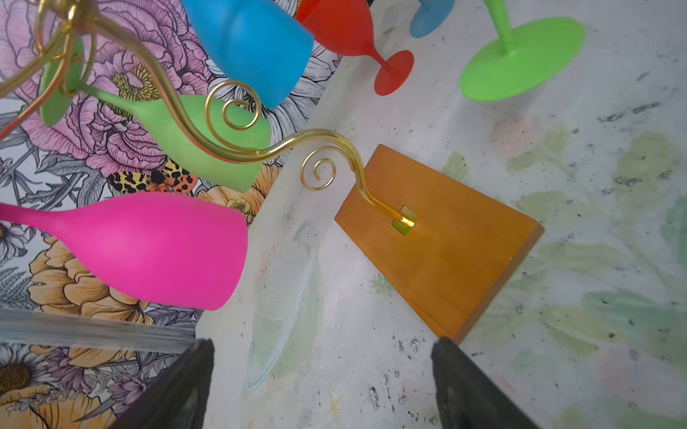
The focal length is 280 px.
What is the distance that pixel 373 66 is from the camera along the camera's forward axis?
49.2 cm

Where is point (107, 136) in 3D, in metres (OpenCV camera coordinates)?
(-0.432, -0.133, 0.467)

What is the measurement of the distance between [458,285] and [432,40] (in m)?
0.33

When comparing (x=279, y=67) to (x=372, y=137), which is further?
(x=372, y=137)

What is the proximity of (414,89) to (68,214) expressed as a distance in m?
0.40

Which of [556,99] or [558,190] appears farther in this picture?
[556,99]

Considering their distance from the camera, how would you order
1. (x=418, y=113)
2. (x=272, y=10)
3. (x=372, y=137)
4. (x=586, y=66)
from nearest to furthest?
(x=272, y=10) < (x=586, y=66) < (x=418, y=113) < (x=372, y=137)

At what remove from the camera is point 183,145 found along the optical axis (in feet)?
0.78

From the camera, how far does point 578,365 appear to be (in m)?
0.20

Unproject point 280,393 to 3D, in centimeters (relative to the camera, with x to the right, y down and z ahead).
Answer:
(-9.2, 23.6, 40.3)

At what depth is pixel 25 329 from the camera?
509mm

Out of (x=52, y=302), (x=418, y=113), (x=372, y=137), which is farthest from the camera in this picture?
(x=52, y=302)

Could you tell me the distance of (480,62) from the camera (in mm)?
220

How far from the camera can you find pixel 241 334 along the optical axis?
1.730ft

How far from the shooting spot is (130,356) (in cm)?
61.0

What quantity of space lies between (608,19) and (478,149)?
5.45 inches

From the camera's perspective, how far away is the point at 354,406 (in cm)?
31.3

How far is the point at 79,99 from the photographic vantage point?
427 mm

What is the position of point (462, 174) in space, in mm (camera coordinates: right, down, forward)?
(126, -42, 306)

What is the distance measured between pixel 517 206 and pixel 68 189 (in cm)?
69.6

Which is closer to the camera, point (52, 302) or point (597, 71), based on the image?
point (597, 71)

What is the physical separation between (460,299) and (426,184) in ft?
0.38

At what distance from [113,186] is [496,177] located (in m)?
0.64
